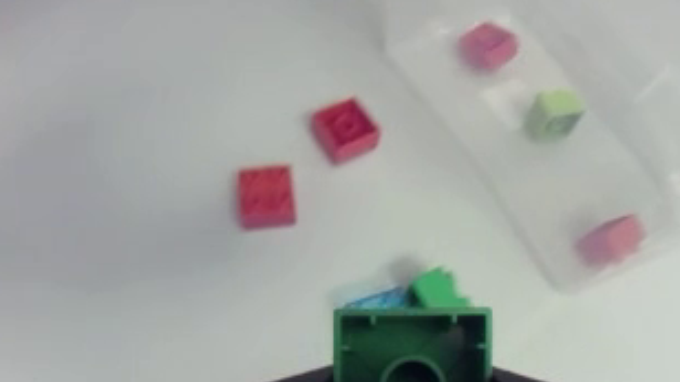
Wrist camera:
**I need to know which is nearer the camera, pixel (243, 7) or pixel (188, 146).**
Pixel (188, 146).

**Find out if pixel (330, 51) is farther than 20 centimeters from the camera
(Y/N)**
Y.

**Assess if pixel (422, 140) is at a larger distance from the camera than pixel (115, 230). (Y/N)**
Y.

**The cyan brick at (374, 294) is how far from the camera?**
28.0 centimeters.

